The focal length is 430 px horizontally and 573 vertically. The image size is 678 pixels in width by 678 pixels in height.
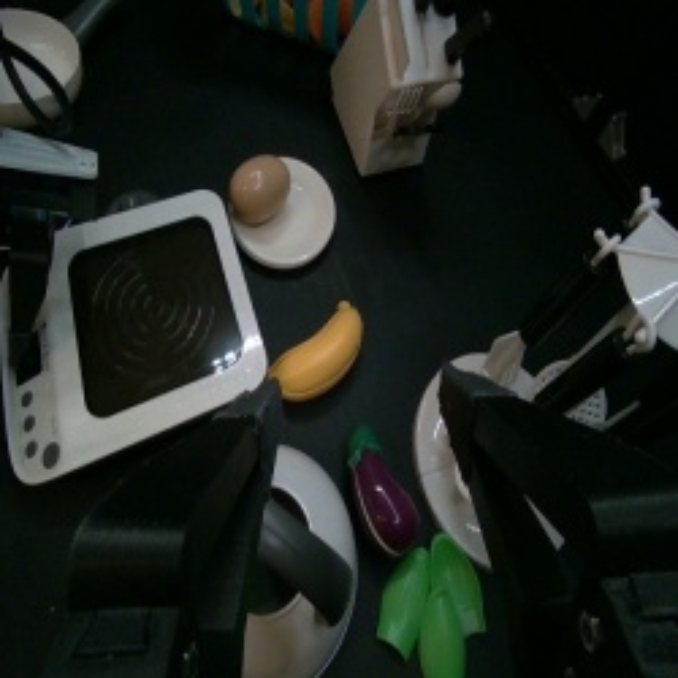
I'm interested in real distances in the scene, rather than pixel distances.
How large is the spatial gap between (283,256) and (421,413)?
17.3 centimetres

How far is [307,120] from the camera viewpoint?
19.87 inches

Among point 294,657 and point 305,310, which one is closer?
point 294,657

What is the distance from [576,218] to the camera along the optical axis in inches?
19.94

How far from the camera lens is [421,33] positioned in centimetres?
39.5

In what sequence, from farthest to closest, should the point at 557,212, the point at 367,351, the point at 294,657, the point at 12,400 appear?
the point at 557,212 → the point at 367,351 → the point at 12,400 → the point at 294,657

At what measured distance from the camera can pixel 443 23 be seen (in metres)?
0.40

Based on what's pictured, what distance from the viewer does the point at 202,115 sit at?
48.4 cm

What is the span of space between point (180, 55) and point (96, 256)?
0.26 meters

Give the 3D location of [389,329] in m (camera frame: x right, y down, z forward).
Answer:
(0.049, -0.007, 0.415)

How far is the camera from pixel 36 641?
287 millimetres

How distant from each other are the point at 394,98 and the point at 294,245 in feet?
0.46

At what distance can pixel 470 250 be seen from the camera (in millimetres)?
466

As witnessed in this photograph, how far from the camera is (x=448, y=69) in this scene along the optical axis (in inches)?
15.70

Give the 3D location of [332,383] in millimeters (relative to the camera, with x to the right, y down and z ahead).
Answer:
(-6, 29, 373)

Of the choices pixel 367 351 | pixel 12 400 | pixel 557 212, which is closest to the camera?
pixel 12 400

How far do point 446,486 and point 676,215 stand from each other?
441 mm

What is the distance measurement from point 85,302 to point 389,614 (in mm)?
306

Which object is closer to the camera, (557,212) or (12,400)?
(12,400)

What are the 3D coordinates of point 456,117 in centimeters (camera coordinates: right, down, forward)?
(15.1, -21.3, 54.6)

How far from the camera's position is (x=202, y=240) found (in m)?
0.39

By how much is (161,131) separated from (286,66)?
17.1cm
